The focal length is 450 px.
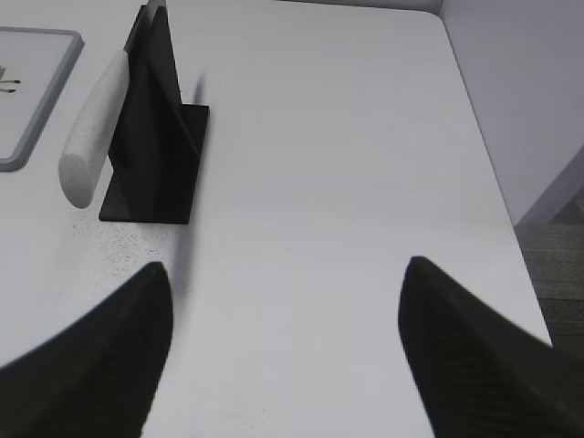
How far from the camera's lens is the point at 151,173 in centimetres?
37.9

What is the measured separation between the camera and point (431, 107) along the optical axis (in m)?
0.518

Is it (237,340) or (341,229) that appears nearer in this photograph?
(237,340)

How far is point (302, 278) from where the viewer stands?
0.375 metres

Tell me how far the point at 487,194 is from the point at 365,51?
0.250m

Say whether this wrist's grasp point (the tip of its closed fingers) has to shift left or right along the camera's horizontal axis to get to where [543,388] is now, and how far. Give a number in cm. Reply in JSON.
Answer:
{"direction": "right", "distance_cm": 3.7}

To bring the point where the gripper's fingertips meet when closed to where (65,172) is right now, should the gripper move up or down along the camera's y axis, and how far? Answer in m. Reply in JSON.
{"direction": "up", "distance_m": 0.042}

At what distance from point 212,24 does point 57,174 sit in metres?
0.291

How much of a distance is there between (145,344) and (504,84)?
18.21 inches

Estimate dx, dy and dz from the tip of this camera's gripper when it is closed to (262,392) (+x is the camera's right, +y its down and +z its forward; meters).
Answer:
(-0.021, 0.110, 0.198)

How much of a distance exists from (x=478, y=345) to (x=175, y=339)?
0.296 metres

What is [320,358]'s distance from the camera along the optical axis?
0.336 meters

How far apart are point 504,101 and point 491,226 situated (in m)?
0.134

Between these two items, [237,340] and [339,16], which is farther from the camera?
[339,16]

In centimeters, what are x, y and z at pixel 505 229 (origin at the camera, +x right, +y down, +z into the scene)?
(19.7, 2.6, 41.9)

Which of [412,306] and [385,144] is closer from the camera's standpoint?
[412,306]

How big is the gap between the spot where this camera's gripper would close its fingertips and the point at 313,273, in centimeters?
26.0

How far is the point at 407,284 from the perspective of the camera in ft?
0.378

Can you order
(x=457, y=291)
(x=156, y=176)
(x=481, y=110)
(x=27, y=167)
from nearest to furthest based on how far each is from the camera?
1. (x=457, y=291)
2. (x=156, y=176)
3. (x=27, y=167)
4. (x=481, y=110)

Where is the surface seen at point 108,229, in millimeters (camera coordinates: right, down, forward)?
(-162, 24, 393)

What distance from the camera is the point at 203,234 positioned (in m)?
0.395

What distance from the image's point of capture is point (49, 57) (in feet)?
1.719

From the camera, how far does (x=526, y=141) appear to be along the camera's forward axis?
1.358 ft

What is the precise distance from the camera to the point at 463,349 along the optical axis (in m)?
0.085

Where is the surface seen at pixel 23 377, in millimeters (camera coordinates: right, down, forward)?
(-42, 27, 70)

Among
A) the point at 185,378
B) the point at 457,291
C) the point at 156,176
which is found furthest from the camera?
the point at 156,176

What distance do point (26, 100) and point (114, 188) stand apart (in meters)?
0.162
